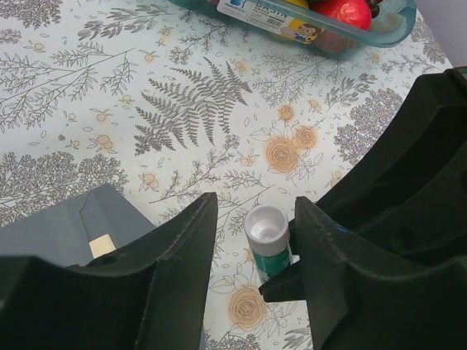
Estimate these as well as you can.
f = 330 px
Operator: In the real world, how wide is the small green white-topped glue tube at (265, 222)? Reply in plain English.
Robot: Around 1.7 centimetres, I'd say.
